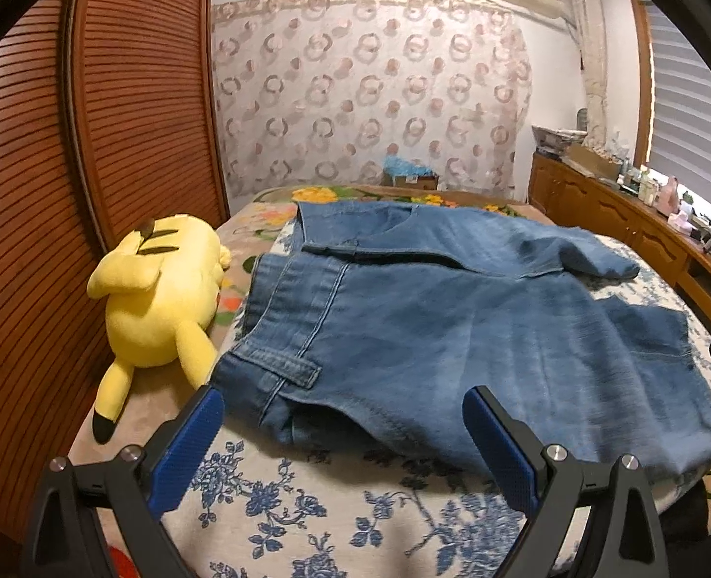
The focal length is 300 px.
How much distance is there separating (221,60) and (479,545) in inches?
96.96

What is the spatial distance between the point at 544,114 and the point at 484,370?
253.5 cm

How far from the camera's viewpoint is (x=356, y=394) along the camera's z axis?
0.154 meters

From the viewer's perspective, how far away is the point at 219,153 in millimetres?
1108

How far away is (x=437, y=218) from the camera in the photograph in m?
0.410

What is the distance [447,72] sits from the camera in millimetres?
1629

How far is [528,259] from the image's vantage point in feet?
0.902

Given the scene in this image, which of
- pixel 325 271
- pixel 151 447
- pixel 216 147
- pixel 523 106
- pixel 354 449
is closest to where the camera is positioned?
pixel 151 447

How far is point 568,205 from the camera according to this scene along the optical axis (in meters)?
1.601

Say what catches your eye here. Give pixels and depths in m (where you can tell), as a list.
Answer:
- wooden louvred wardrobe [77, 172]
- yellow plush toy [159, 301]: 0.418 m

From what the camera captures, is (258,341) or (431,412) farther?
(258,341)

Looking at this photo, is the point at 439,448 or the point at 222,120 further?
the point at 222,120

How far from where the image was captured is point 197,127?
3.002ft

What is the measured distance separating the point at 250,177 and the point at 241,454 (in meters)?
2.227

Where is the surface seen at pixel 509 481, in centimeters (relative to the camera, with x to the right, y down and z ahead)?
(4.5, 5.4, 6.5)

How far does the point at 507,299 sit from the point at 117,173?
832mm

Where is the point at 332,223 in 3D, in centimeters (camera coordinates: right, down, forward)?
(-3.2, -9.1, 41.2)

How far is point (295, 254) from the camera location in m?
0.231
